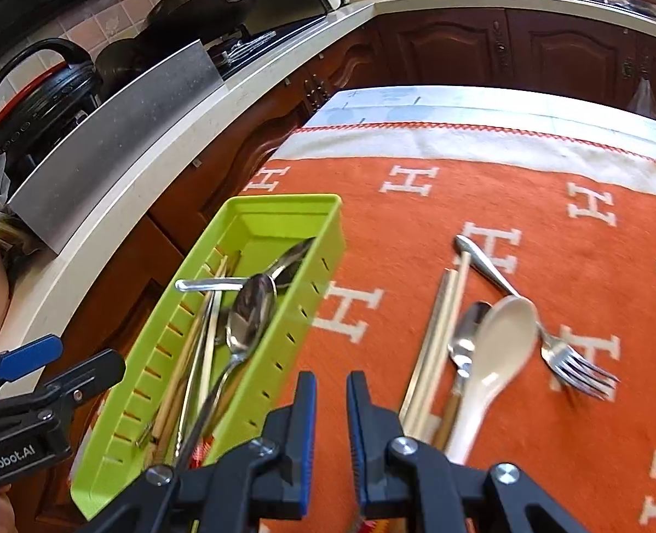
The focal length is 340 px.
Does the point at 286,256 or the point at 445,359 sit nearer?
the point at 445,359

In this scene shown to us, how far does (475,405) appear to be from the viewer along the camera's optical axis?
0.160 metres

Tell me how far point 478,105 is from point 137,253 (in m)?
0.464

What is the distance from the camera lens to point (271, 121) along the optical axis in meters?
0.510

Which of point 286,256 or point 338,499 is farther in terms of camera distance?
point 286,256

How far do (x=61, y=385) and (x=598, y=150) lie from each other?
0.474 m

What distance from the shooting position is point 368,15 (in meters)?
0.686

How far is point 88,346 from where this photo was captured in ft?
0.990

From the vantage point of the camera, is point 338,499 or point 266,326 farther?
point 266,326

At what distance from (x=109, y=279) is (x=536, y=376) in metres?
0.407

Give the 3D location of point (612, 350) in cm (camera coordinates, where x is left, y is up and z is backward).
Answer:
(-18.2, -4.9, -15.1)

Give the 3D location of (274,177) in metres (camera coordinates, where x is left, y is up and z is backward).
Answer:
(0.063, 0.106, -0.386)

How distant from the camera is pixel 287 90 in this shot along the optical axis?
0.521m

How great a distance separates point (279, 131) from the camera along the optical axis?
0.536 m

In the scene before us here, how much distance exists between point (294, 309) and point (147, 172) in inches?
9.85

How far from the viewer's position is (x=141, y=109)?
34.8 centimetres

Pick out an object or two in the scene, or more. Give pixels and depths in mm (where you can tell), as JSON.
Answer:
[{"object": "small spoon", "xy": [466, 338], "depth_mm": 187}, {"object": "large steel spoon", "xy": [249, 315], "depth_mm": 233}, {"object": "orange cloth", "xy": [629, 409]}, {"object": "fork", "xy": [547, 338], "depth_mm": 174}, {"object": "lime green utensil tray", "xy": [322, 267], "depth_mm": 242}, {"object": "white ceramic spoon", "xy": [501, 348], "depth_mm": 169}]

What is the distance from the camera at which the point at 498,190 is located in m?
0.265
